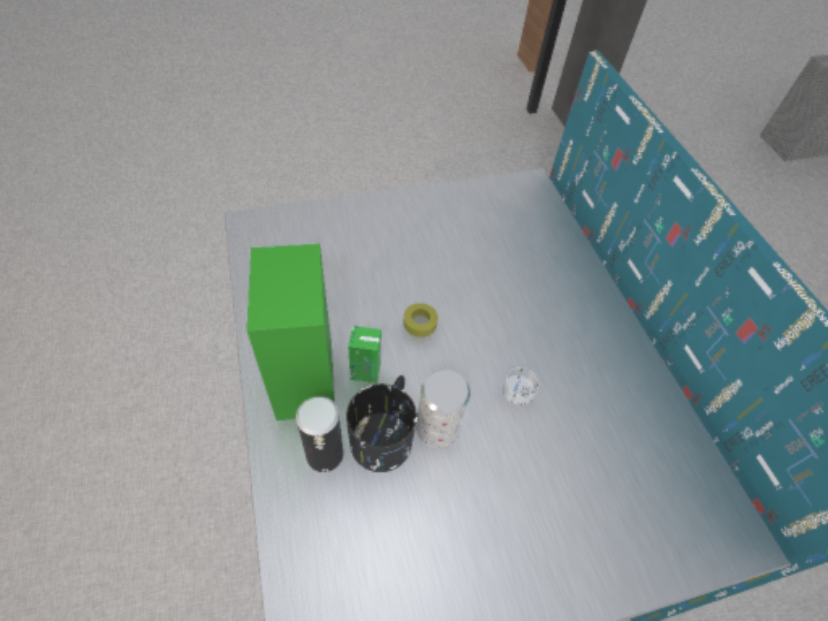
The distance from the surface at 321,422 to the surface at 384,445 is 153 millimeters.
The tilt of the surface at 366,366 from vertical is 0 degrees.
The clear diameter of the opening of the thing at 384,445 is 90 millimeters.
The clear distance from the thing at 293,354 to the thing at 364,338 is 26 millimeters.
